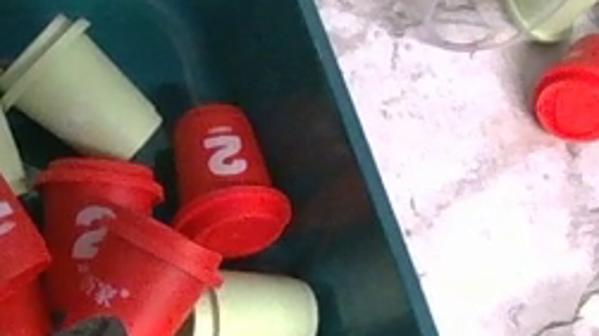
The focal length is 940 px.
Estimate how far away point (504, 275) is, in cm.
35.9
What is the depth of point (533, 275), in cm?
36.5
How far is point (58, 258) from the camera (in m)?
0.26
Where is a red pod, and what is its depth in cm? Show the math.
Pixel: (235, 210)
Edges: (232, 106), (232, 256)
Apparent size = 256 − 106 = 150 px
Real size ≈ 4.8 cm
Distance = focal length × real size / apparent size = 940 × 4.8 / 150 = 30.1 cm
